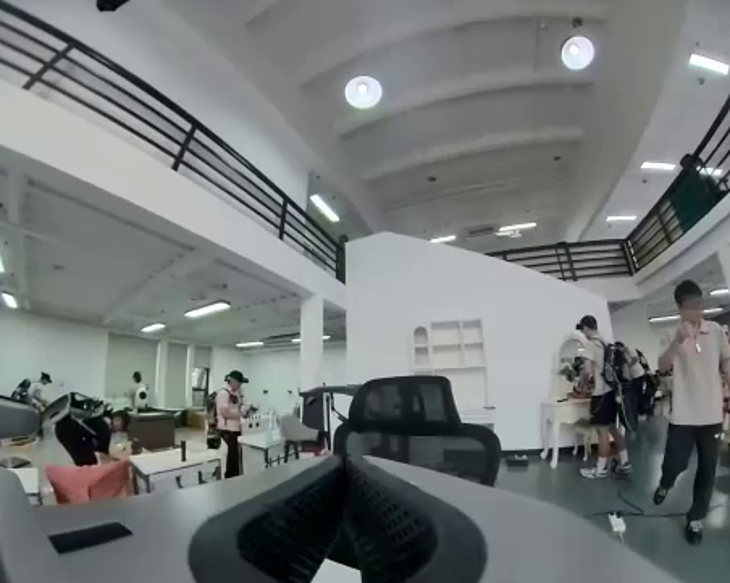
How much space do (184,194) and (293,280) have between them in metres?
1.752

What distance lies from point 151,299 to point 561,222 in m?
10.290

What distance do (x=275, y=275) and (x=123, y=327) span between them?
5.574m

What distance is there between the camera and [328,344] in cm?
562.6

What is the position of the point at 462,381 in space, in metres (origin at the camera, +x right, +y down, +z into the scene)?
(1.528, 1.348, 3.487)

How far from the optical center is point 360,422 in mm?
726

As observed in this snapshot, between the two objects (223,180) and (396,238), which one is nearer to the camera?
(223,180)

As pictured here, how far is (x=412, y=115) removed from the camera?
5.092m

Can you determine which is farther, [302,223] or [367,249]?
[367,249]

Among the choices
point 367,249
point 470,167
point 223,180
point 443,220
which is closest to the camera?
point 223,180

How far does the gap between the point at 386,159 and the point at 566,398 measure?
251.40 inches

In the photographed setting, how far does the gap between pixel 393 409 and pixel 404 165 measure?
21.696ft

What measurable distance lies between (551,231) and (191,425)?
11.661 meters

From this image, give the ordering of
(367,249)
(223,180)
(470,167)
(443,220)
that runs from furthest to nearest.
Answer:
(443,220) → (470,167) → (367,249) → (223,180)

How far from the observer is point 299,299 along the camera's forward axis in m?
4.660

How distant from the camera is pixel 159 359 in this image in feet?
17.019

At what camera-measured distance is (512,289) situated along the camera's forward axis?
3.782 m

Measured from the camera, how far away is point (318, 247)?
179.99 inches

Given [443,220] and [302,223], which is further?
[443,220]

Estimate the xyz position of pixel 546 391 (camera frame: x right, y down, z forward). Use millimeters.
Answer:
(2821, 1412, 3106)

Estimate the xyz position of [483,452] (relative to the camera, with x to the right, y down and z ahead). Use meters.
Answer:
(0.327, 0.415, 0.534)

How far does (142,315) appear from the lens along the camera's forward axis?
441.9cm

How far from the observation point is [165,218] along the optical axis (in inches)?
72.80
